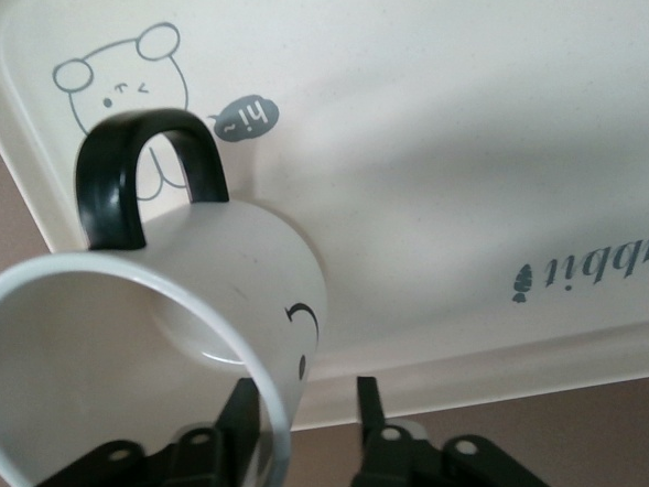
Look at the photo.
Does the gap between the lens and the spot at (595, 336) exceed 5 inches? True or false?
True
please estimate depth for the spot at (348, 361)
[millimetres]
197 millimetres from the camera.
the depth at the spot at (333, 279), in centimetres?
Looks like 18.6 centimetres.
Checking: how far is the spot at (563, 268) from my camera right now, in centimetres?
Maybe 16.9 centimetres.
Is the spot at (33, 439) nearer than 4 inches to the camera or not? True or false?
False
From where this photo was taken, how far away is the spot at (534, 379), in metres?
I'd estimate 0.185 metres.
